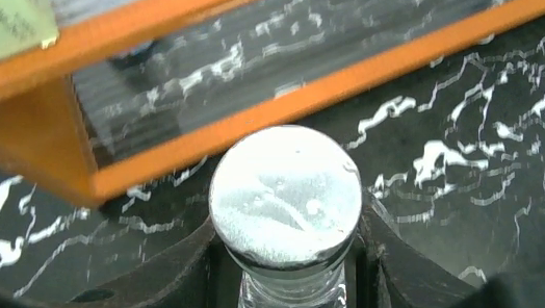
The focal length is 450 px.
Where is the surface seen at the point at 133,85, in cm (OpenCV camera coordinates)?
(-11.4, -5.7, 39.1)

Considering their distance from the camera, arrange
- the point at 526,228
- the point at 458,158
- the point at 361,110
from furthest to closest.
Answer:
the point at 361,110 → the point at 458,158 → the point at 526,228

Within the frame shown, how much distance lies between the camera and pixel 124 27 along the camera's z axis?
0.214 m

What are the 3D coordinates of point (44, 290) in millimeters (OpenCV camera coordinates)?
(-162, 98, 339)

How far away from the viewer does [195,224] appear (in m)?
0.342

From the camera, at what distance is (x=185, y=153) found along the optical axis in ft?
1.107

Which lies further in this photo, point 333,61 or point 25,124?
point 333,61

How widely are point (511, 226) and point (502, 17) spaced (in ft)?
0.554

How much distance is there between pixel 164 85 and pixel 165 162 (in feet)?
0.268

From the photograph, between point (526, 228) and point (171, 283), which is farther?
point (526, 228)

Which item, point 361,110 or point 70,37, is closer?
point 70,37

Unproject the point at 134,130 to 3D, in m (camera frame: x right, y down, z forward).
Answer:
(-0.109, -0.019, 0.376)

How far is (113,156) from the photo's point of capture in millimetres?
369

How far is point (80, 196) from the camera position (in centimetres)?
32.1

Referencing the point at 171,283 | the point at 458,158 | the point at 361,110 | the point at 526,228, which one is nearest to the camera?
the point at 171,283

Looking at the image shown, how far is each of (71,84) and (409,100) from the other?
0.916 ft

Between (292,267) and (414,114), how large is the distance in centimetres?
27.9

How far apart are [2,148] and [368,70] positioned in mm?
243

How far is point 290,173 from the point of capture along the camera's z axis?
0.108 m

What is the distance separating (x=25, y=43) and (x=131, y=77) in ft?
0.607

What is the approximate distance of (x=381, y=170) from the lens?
0.338 meters

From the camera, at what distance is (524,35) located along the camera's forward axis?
36.6 cm

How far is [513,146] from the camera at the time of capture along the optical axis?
1.087ft
